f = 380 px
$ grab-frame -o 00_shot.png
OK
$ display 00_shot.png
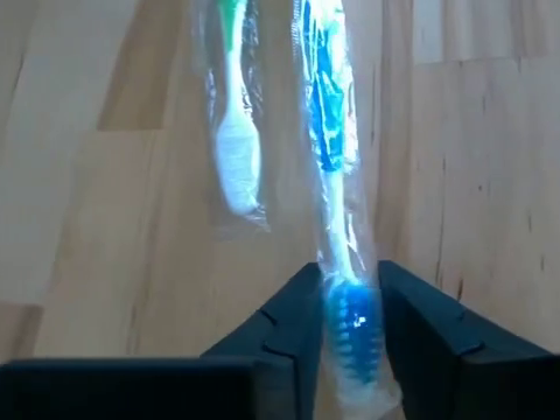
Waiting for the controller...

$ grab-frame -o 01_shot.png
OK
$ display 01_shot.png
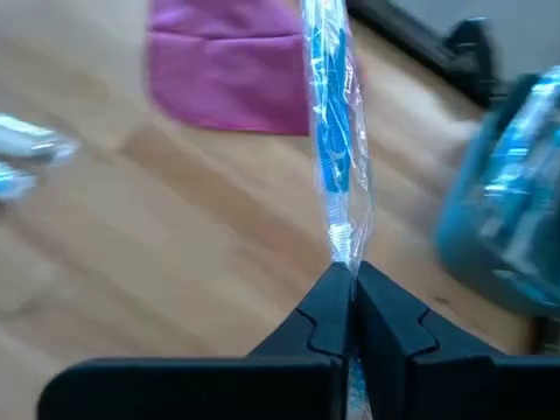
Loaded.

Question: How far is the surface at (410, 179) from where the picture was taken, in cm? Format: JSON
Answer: {"answer_cm": 35.2}

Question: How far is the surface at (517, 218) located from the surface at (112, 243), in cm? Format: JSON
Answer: {"answer_cm": 32.5}

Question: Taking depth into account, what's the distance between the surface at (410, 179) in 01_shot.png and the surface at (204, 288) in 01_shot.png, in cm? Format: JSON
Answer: {"answer_cm": 21.0}

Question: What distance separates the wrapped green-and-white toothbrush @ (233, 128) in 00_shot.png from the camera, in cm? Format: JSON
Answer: {"answer_cm": 12.2}

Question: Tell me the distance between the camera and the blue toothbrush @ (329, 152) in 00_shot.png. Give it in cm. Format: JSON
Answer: {"answer_cm": 10.5}

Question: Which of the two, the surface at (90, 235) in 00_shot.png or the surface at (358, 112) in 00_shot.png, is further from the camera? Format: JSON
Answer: {"answer": "surface at (90, 235) in 00_shot.png"}

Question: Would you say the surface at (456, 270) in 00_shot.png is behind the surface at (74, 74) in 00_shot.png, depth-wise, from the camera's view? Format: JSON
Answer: {"answer": false}

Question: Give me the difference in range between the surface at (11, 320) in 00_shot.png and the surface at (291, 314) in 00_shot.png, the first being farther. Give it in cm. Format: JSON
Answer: {"answer_cm": 8.1}

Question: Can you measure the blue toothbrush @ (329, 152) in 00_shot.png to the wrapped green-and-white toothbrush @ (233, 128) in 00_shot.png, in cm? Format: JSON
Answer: {"answer_cm": 3.4}

